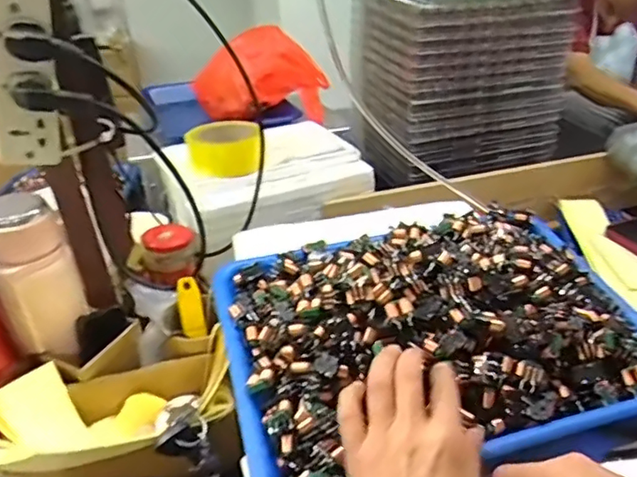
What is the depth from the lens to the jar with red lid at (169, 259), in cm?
73.8
